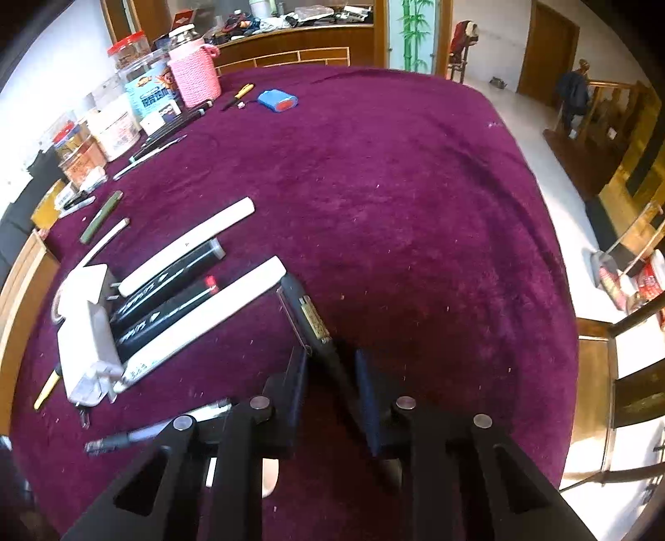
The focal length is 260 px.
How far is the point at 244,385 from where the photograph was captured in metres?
0.128

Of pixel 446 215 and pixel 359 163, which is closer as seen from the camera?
pixel 446 215

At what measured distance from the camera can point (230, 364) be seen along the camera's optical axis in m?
0.134

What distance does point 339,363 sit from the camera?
0.404 feet

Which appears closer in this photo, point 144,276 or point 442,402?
point 442,402

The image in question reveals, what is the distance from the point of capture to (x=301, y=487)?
0.324 ft

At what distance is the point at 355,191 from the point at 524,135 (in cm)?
271.6

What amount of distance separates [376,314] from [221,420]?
9.9cm

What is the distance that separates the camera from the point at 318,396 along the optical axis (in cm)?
12.2

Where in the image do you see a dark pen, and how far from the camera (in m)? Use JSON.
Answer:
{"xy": [310, 318], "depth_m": 0.134}

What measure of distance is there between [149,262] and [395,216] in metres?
0.194

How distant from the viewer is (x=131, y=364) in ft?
0.399

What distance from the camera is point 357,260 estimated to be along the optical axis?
160 millimetres

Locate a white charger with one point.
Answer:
[89, 346]

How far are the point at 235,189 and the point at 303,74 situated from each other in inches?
14.85

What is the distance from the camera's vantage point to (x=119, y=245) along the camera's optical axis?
0.638 ft

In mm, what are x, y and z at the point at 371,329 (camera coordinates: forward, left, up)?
(138, -24, -24)

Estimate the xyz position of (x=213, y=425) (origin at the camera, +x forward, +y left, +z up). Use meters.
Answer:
(0.067, 0.037, -0.044)

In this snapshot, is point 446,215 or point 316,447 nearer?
point 316,447
